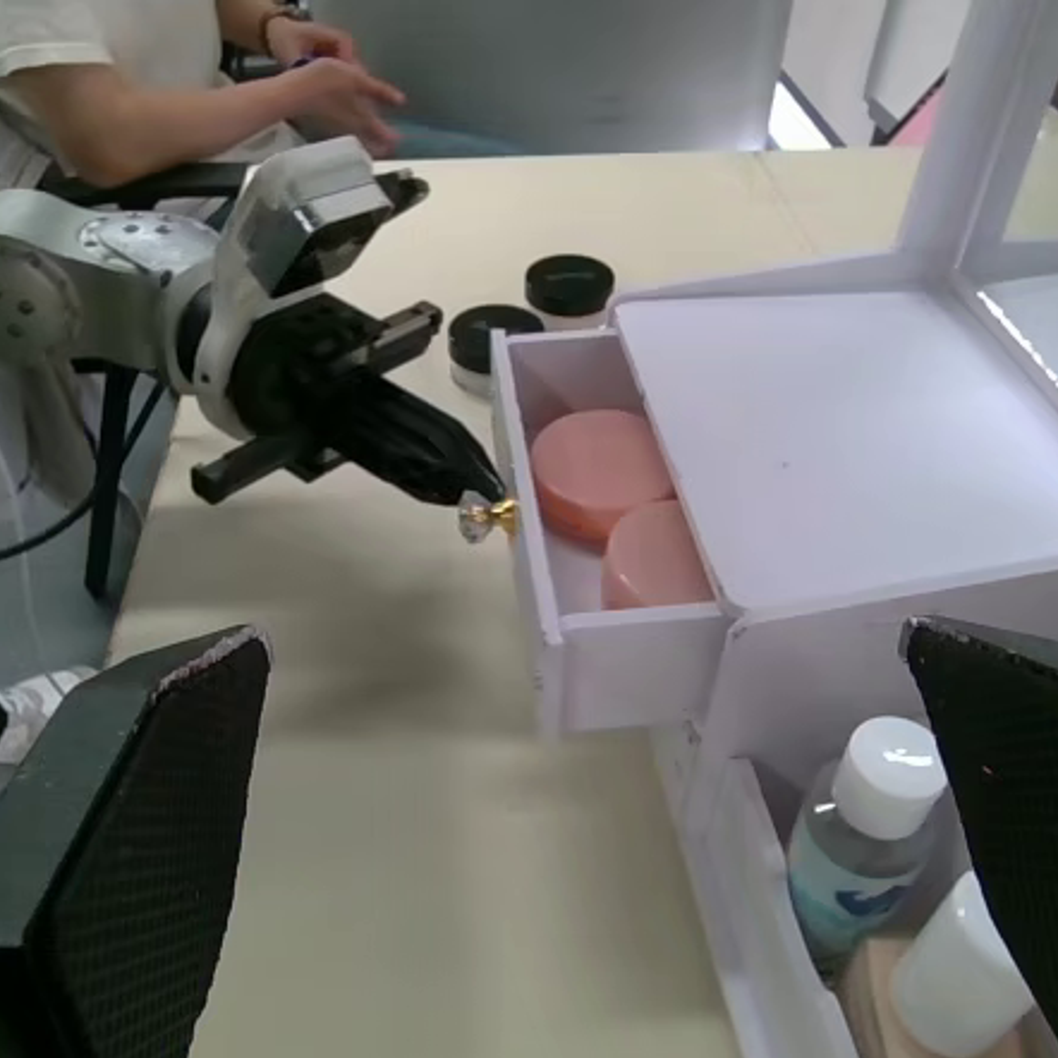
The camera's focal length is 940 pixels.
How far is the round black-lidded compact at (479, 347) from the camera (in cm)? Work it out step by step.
Actual size ≈ 5.2 cm
Edges: (455, 380), (510, 307)
Apparent size = √((510 - 455)² + (380 - 307)²) = 91 px
Depth = focal length · actual size / apparent size = 940 · 5.2 / 91 = 53.7 cm
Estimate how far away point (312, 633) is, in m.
0.391
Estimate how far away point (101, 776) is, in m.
0.065
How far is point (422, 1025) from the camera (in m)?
0.284
